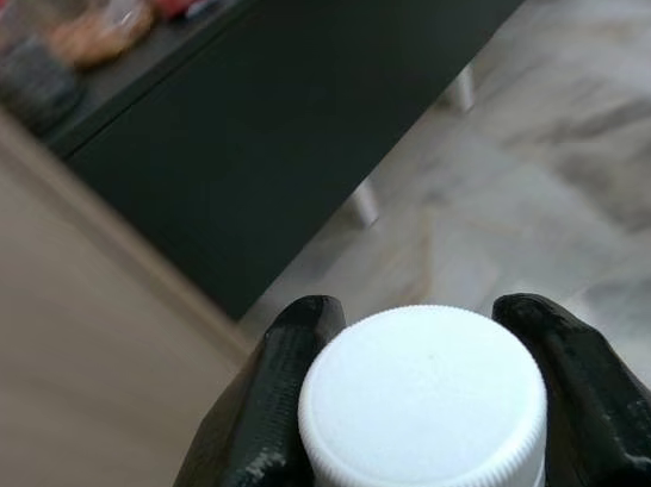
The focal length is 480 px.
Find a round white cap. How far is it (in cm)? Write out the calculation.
Position in the image: (422, 401)
Edges: (307, 450), (546, 410)
Apparent span = √((546 - 307)² + (450 - 410)²) = 242 px
True span ≈ 2.9 cm
Depth = focal length · true span / apparent span = 480 · 2.9 / 242 = 5.8 cm
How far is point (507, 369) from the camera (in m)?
0.062
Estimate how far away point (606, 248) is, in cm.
86.6
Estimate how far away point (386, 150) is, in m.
0.803
